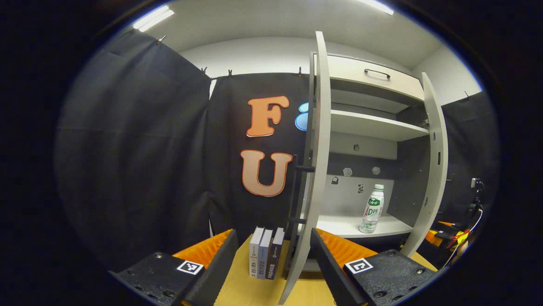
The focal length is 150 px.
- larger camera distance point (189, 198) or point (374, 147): point (189, 198)
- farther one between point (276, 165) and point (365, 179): point (276, 165)
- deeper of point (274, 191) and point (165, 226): point (274, 191)
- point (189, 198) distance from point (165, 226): 26.3 centimetres
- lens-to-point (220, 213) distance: 90.1 centimetres
